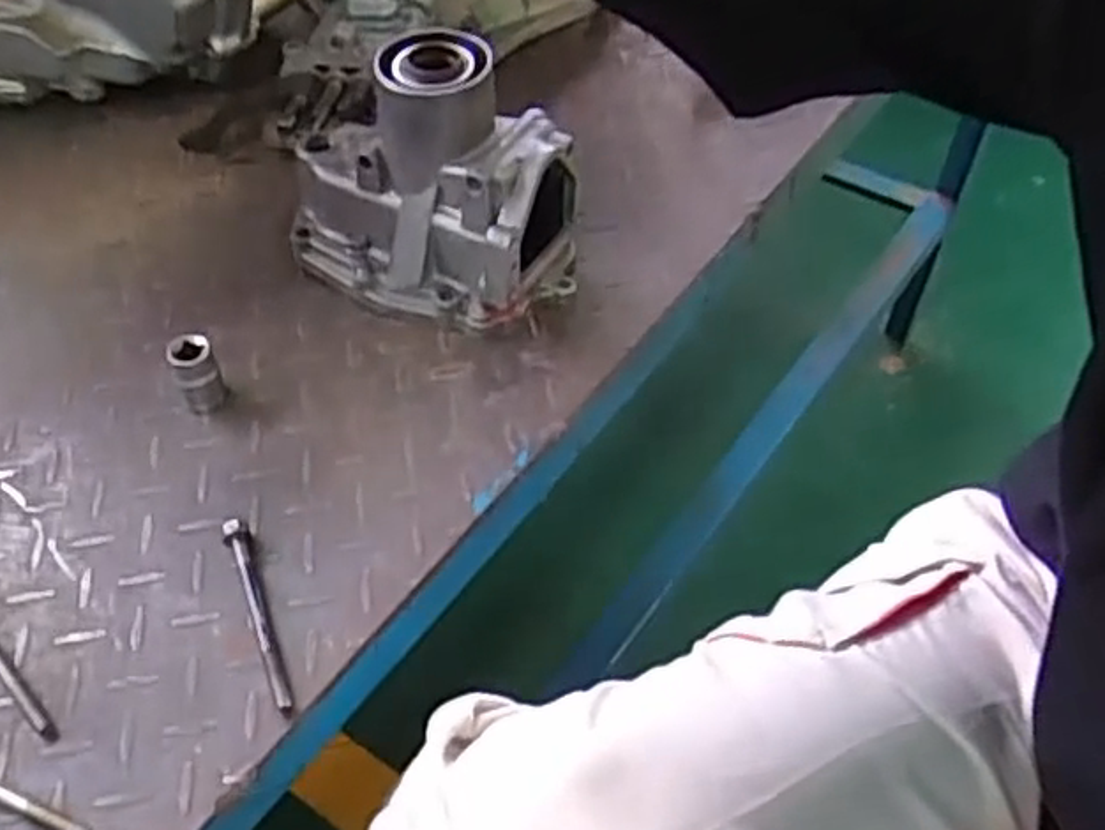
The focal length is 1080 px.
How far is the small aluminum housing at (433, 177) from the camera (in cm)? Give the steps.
Edge pixels: (433, 26), (433, 319)
Physical size ≈ 16.9 cm
Apparent size = 319 - 26 = 293 px
Depth = focal length * physical size / apparent size = 1080 * 16.9 / 293 = 62.3 cm
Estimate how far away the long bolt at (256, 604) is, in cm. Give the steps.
Edge pixels: (232, 517), (293, 714)
Physical size ≈ 9.8 cm
Apparent size = sqrt((293 - 232)^2 + (714 - 517)^2) = 206 px
Depth = focal length * physical size / apparent size = 1080 * 9.8 / 206 = 51.4 cm
